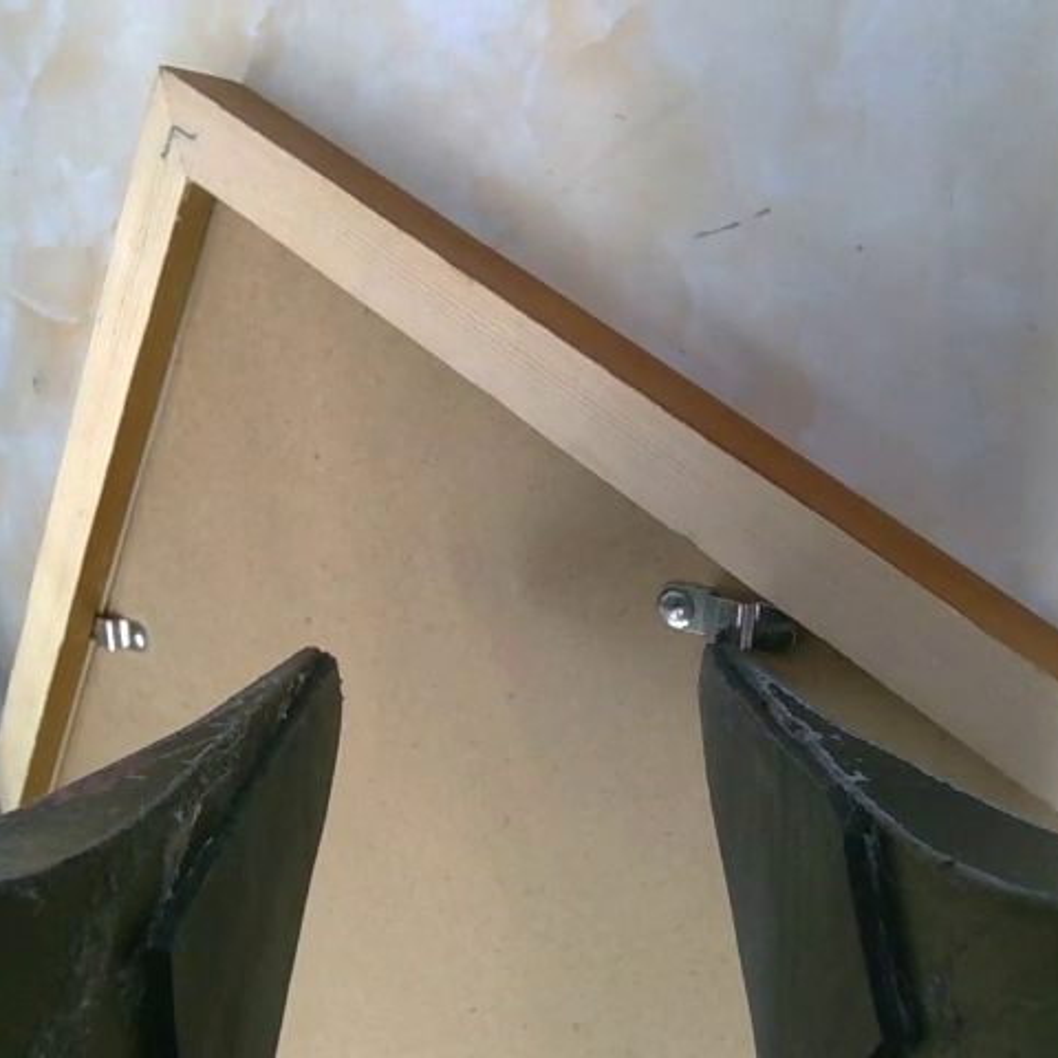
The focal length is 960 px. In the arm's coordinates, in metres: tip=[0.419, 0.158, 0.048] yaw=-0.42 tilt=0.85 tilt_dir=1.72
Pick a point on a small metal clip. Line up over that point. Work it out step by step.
Small metal clip: pixel (735, 622)
Going straight down, the gripper lands at: (595, 628)
Error right in the image: about 0.028 m
Error up in the image: about 0.007 m
Image right, in the arm's axes = (cos(yaw), sin(yaw)) = (cos(-0.42), sin(-0.42)) = (0.913, -0.408)
Image up, in the arm's axes = (-sin(yaw), cos(yaw)) = (0.408, 0.913)
Move = error right * image right + error up * image up = 0.028 * (0.913, -0.408) + 0.007 * (0.408, 0.913) = (0.028, -0.005) m
Goal = tip + move = (0.419, 0.158) + (0.028, -0.005) = (0.447, 0.153) m
Distance to move = sqrt(0.028^2 + (-0.005)^2) = 0.028 m
Lined up before the move (within 0.02 m)? 0.028 >= 0.02, so no
